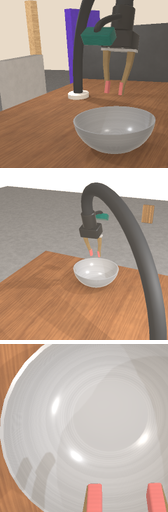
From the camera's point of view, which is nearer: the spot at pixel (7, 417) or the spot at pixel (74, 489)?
Closer: the spot at pixel (7, 417)
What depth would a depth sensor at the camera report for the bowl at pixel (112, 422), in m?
The bowl at pixel (112, 422) sits about 0.266 m away.
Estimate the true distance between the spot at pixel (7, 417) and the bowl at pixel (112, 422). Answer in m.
Looks like 0.113 m.
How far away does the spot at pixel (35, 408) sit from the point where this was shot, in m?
0.237 m, roughly.
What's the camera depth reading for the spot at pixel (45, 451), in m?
The spot at pixel (45, 451) sits about 0.256 m away.
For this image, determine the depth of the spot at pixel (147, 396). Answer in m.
Roughly 0.253 m.
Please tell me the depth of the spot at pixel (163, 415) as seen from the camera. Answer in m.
Approximately 0.257 m.
